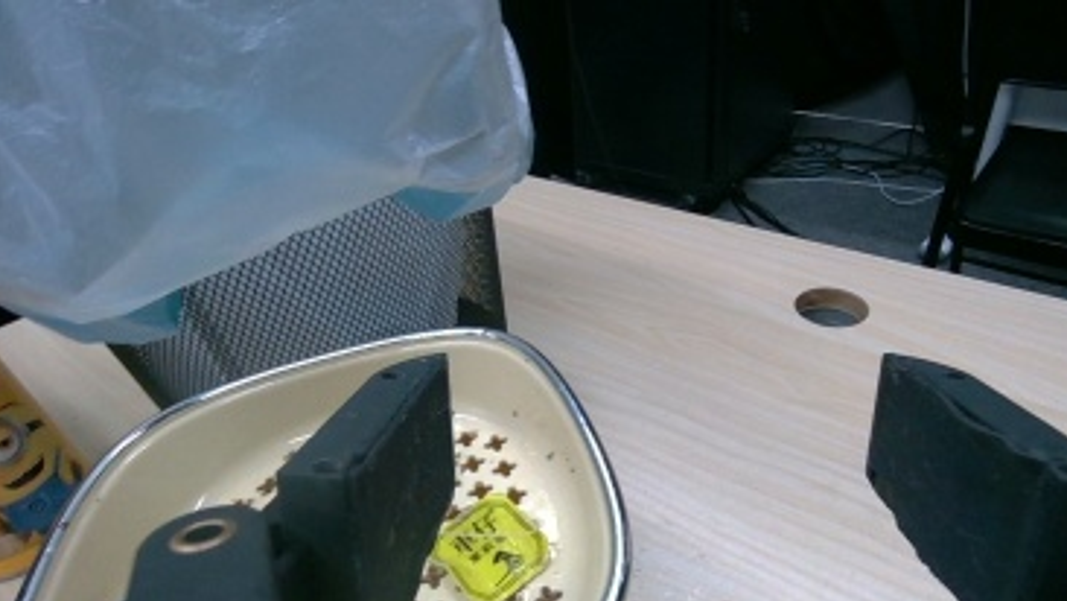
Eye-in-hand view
To grasp the yellow packet, the gripper must open about 2.7cm.
Seen from the camera, the yellow packet lies at a depth of 18.0cm.
